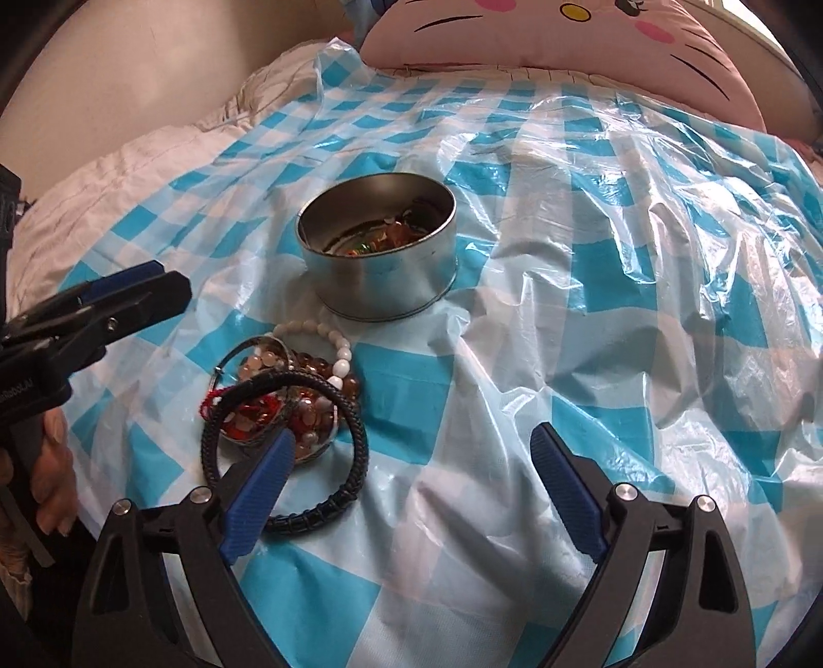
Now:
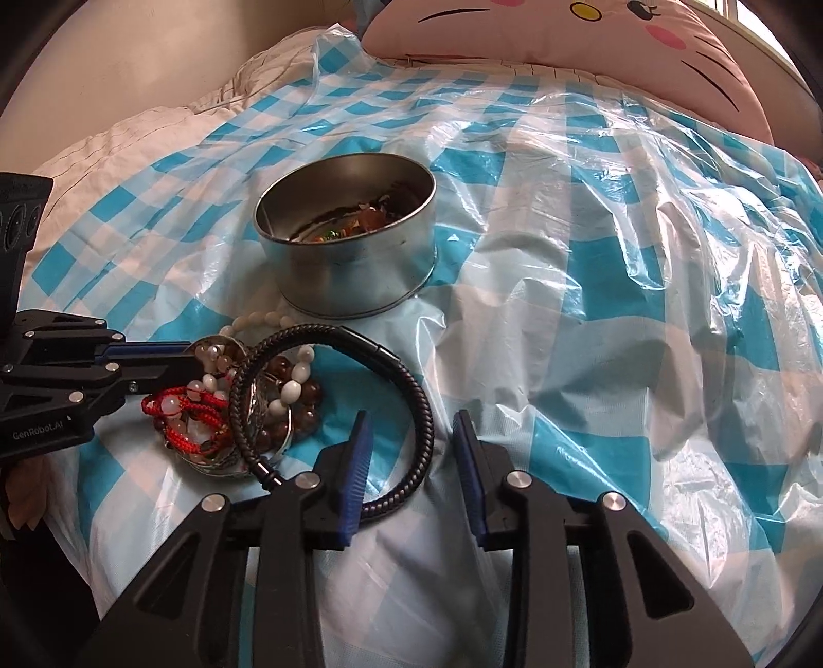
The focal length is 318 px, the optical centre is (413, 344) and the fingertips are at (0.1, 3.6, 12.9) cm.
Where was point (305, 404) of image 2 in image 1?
[346, 396]
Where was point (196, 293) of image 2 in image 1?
[236, 304]
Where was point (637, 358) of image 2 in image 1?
[635, 343]
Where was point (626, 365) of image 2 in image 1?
[626, 348]
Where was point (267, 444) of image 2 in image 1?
[315, 432]
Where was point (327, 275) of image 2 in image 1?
[367, 284]
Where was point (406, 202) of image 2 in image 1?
[428, 216]
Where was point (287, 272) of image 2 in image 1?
[328, 281]
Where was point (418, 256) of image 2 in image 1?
[444, 264]
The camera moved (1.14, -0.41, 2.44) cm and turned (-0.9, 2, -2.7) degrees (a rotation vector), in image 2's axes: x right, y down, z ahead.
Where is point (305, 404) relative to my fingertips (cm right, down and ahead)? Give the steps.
Same point in image 1: (346, 396)
Lens distortion: too large to triangulate
Estimated depth ≈ 12.4 cm
Right of the camera ≈ -4.5 cm
Down from the camera ≈ 2.5 cm
Offset = (right, down, depth) − fingertips = (-4.5, 2.5, 12.4) − (0.1, 3.6, 12.9) = (-4.6, -1.1, -0.5) cm
Between the fingers? maybe
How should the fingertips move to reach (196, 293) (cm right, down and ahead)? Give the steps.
Same point in image 1: (236, 304)
Lens distortion: too large to triangulate
Estimated depth ≈ 17.5 cm
Right of the camera ≈ -14.6 cm
Down from the camera ≈ -3.4 cm
Offset = (right, down, depth) − fingertips = (-14.6, -3.4, 17.5) − (0.1, 3.6, 12.9) = (-14.7, -7.0, 4.6) cm
Between the fingers? no
